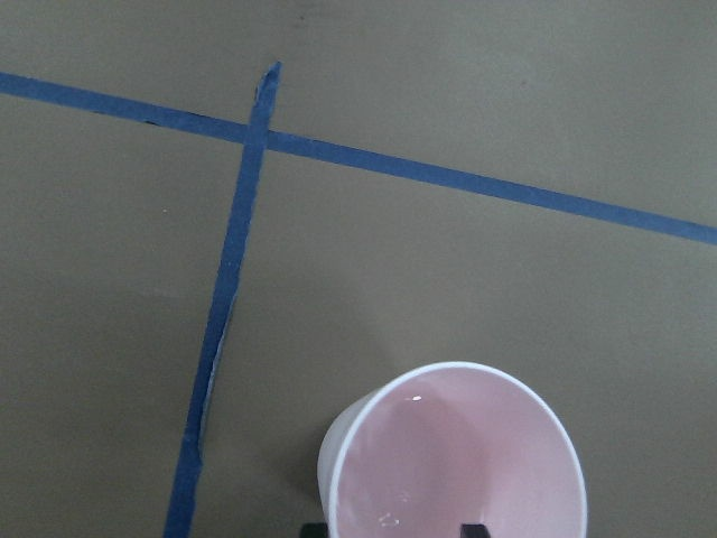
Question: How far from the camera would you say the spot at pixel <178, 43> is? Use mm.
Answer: Roughly 246 mm.

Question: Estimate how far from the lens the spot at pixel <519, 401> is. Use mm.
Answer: Roughly 197 mm.

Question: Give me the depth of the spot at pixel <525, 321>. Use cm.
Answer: Roughly 25.1 cm.

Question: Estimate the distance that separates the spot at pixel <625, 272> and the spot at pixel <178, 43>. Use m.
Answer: Roughly 0.249 m.

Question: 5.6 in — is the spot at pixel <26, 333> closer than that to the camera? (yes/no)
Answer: No.

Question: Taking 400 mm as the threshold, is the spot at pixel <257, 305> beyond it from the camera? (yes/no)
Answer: No.

